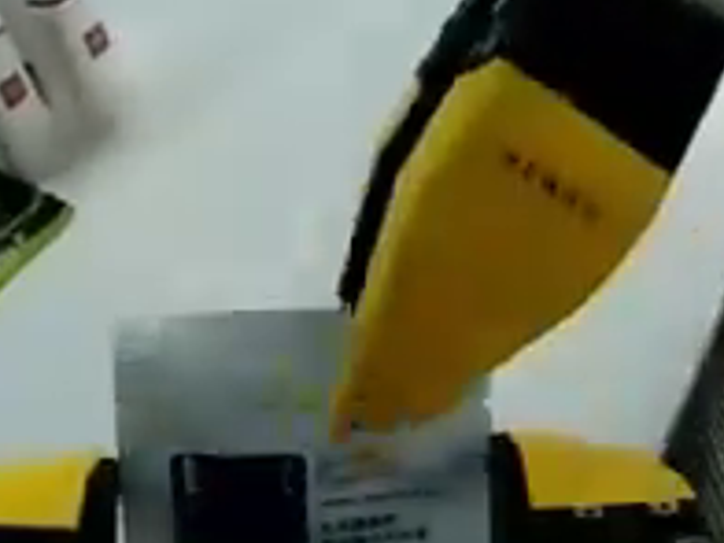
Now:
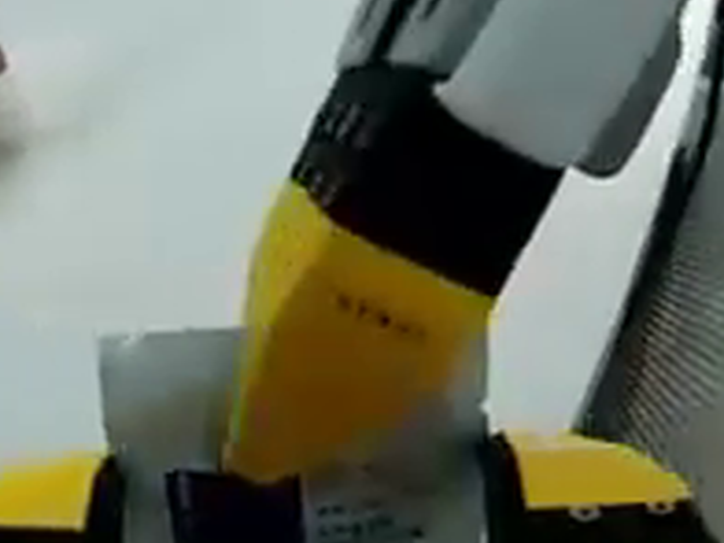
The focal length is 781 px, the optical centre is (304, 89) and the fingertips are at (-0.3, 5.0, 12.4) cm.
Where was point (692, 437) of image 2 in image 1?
out of view
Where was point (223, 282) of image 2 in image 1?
[328, 258]
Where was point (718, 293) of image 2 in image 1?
out of view
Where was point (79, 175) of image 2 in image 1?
[184, 154]
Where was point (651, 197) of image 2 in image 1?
out of view
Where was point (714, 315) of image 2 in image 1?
out of view
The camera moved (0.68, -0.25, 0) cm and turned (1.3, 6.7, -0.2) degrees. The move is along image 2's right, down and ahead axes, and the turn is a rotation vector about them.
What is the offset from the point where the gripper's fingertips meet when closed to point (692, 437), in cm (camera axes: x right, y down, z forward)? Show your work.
In image 1: out of view, so can't triangulate
Depth ≈ 19.2 cm
Right of the camera ≈ 11.4 cm
Down from the camera ≈ 10.2 cm
From the fingertips = (right, down, depth) - fingertips = (11.4, 10.2, 19.2) - (-0.3, 5.0, 12.4) = (11.7, 5.2, 6.8) cm
Would closing now pinch that exact spot? no
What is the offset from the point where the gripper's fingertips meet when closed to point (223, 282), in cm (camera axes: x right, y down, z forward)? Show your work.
In image 1: (328, 258)
Lens distortion: too large to triangulate
Depth ≈ 29.3 cm
Right of the camera ≈ -3.1 cm
Down from the camera ≈ 7.4 cm
From the fingertips = (right, down, depth) - fingertips = (-3.1, 7.4, 29.3) - (-0.3, 5.0, 12.4) = (-2.8, 2.4, 16.9) cm
Would closing now pinch that exact spot? no
